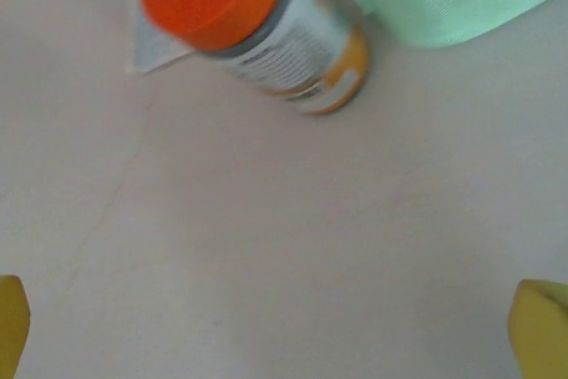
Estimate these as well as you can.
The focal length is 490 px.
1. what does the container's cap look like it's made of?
Plastic, by the look of it
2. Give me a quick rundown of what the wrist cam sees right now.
The view is mostly a plain pale surface with a few faint marks on it. A capped container lies on its side near the top edge, with a flat pale item partly behind it and something light green at the top right. Yellow gripper fingertips show at the lower left and right, with nothing between them.
3. Does the ray from the fingers go within 0.02 meters of the orange-capped jar at (244,14)? Answer yes or no.
No.
4. How much farther forward along the tool axis is the orange-capped jar at (244,14) than the fingertips in metres?
0.093 meters.
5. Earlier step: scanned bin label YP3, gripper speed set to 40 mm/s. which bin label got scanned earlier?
YP3
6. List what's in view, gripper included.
An orange-capped jar, a light green item, a flat whitish item, a pale surface and two yellow gripper fingertips.
